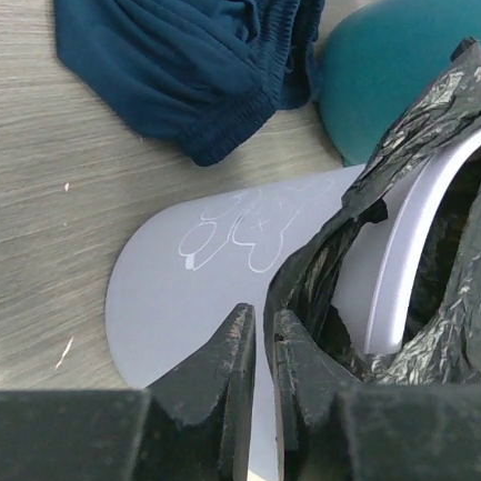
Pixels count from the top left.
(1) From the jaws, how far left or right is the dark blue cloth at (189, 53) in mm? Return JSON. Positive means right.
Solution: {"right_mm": -60}
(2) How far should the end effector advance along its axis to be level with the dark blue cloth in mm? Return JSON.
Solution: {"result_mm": 280}
